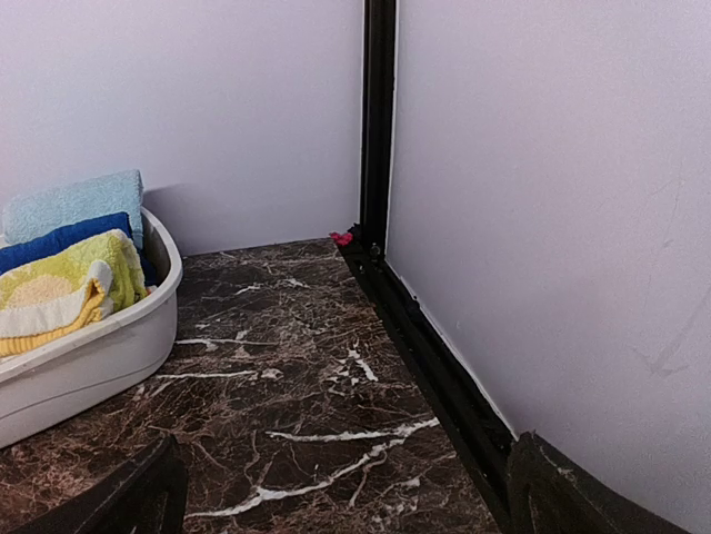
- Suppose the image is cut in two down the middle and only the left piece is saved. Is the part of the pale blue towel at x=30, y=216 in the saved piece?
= yes
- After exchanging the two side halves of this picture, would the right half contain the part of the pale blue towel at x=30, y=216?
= yes
